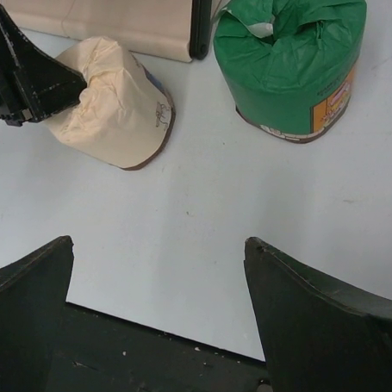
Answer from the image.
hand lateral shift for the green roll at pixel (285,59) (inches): 3.7 right
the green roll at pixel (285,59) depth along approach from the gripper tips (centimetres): 15.6
